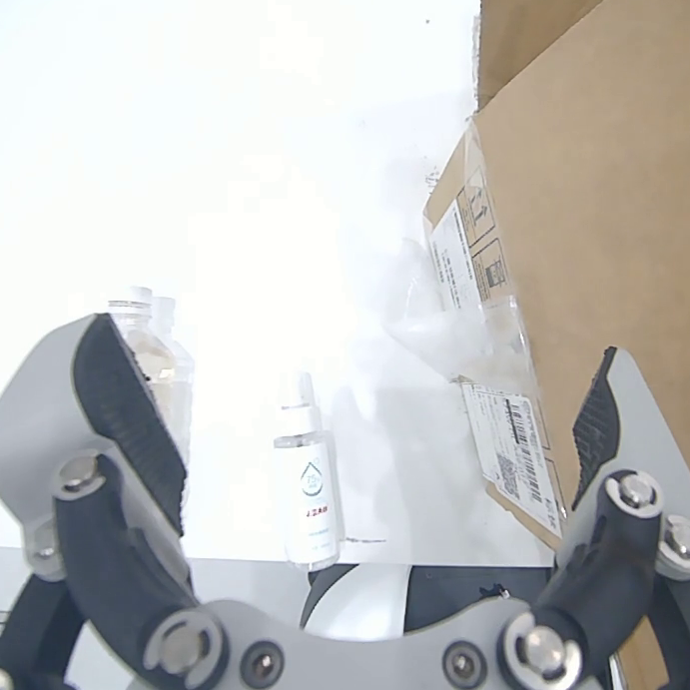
Query: How far does the camera sit from the bottle at column 305, row 483? No need to be exact. Reply in plain English.
Result: The bottle at column 305, row 483 sits about 13 inches away.
Query: Can the hand, opened 4 inches, get around the bottle at column 305, row 483? Answer yes or no.
Result: Yes
Query: How long is the bottle at column 305, row 483 physically? No need to be exact. Reply in plain English.
Result: It measures roughly 6 inches.
